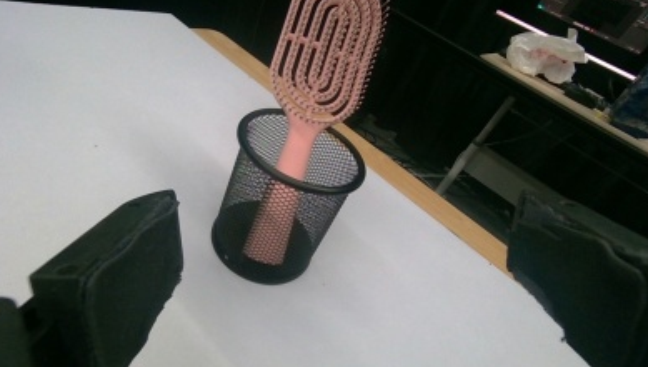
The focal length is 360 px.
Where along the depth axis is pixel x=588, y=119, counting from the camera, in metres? 1.009 m
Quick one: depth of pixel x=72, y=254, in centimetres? 5.9 cm
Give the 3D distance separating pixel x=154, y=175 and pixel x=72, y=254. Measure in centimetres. 26.6 cm
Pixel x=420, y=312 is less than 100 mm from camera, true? no
